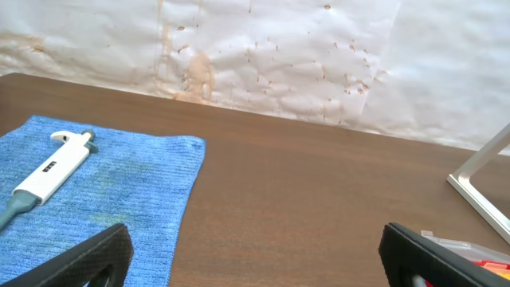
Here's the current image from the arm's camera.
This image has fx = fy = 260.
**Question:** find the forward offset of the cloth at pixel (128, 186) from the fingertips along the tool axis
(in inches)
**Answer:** Roughly 7.6in.

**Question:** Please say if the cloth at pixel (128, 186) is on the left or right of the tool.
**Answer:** Left, that's it.

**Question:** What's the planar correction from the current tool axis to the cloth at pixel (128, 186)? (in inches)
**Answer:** You'd move 6.7in left and 4.9in down.

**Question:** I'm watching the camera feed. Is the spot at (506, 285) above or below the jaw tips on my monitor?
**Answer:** In the picture, the spot at (506, 285) is below the jaw tips.

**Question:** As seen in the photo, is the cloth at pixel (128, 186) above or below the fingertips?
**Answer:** In the photo, the cloth at pixel (128, 186) is above the fingertips.

